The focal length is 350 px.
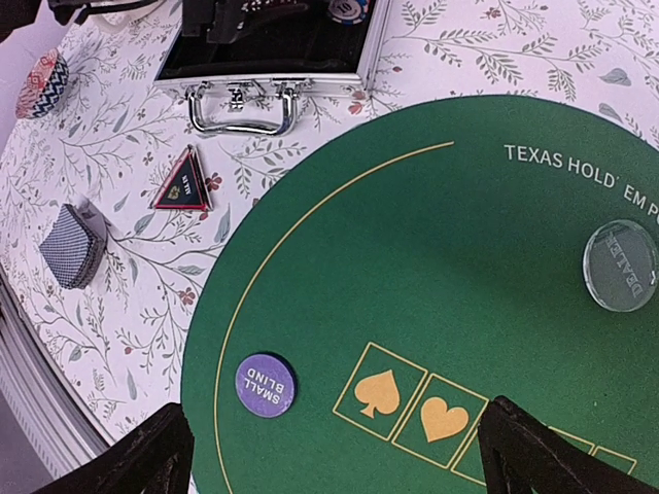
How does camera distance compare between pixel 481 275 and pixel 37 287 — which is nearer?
pixel 481 275

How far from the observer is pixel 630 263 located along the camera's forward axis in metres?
0.171

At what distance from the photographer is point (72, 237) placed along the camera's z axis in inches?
11.30

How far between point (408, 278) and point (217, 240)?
0.148 metres

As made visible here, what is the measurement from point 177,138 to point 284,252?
0.532ft

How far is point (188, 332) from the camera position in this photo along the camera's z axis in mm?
259

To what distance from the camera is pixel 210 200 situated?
274mm

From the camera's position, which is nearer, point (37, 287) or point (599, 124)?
point (599, 124)

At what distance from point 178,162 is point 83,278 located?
15.7 centimetres

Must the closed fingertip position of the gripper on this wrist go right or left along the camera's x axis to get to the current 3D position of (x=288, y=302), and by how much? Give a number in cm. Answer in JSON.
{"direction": "left", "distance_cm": 3.1}

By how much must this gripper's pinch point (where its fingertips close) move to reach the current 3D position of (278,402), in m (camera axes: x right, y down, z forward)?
(-0.038, 0.057, 0.132)

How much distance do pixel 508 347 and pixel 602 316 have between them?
0.230ft

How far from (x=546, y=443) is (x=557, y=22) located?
1.035 ft

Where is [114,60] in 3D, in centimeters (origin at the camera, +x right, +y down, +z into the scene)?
(-29.2, -24.9, 36.7)

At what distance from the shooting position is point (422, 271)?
217 millimetres

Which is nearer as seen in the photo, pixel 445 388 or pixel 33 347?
pixel 445 388

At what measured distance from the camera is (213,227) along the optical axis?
0.269m

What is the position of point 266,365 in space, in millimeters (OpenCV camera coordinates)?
(-45, 84, 232)

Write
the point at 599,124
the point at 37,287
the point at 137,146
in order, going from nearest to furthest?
the point at 599,124, the point at 137,146, the point at 37,287

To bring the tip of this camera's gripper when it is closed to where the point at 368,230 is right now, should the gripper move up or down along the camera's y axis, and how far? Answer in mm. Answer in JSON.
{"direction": "up", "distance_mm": 62}

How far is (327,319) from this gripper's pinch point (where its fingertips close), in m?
0.136

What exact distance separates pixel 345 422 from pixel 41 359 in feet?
1.286

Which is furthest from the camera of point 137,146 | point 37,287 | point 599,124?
point 37,287

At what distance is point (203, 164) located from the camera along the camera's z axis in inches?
11.16

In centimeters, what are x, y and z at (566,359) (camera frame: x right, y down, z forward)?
(15.0, 7.3, 18.0)

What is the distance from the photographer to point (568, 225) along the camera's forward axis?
0.193 metres

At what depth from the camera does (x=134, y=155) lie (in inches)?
12.35
